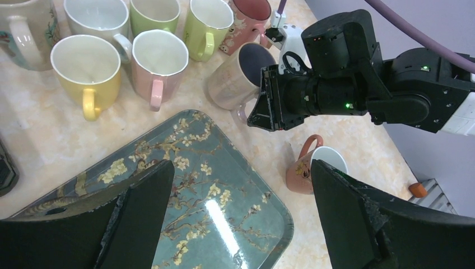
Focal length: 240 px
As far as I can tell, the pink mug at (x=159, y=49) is 39 centimeters from the camera.
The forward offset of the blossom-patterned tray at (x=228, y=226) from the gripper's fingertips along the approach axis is 6 centimeters.
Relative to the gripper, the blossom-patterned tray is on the left.
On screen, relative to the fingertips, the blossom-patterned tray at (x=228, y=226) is lower.
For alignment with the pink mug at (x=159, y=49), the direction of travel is left.
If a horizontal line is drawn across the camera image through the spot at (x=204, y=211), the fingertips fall above it.
